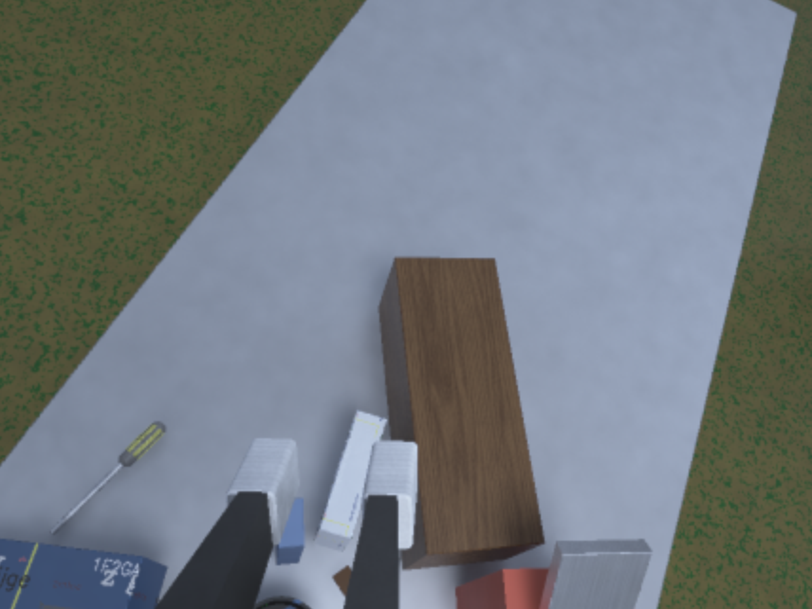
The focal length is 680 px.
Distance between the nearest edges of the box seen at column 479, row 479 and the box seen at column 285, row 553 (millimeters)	82
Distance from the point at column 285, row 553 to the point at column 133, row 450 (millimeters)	156
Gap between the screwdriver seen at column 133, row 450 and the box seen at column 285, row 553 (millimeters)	115
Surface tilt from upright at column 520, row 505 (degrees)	90
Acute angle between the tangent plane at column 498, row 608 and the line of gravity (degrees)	1
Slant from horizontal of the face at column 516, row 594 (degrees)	0
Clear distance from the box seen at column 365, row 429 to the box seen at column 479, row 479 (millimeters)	14
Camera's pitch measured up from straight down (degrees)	30
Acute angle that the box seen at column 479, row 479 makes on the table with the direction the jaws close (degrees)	82
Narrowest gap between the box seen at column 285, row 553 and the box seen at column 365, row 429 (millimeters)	12
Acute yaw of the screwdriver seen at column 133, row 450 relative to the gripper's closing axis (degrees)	56
